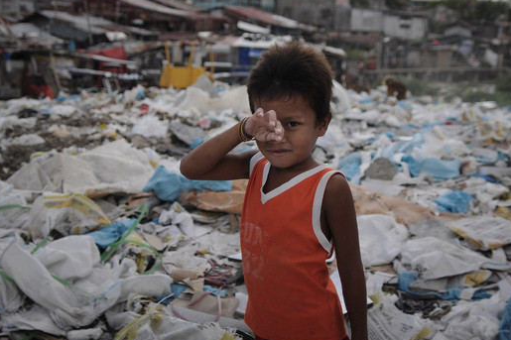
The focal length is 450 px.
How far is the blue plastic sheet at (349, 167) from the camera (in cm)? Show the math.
Opposite edges: (354, 152), (354, 183)
Real size: about 34.3 cm
Size in pixels = 183 - 152 = 31 px
Depth = focal length * real size / size in pixels = 450 * 34.3 / 31 = 497.9 cm
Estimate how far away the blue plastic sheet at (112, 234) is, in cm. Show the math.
Opposite edges: (93, 240), (135, 220)
Real size: about 29.8 cm
Size in pixels = sqrt((135 - 93)^2 + (240 - 220)^2) = 47 px
Depth = focal length * real size / size in pixels = 450 * 29.8 / 47 = 285.3 cm
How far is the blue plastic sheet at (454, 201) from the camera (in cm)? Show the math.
Opposite edges: (434, 200), (472, 204)
Real size: about 32.2 cm
Size in pixels = sqrt((472 - 434)^2 + (204 - 200)^2) = 38 px
Depth = focal length * real size / size in pixels = 450 * 32.2 / 38 = 381.3 cm
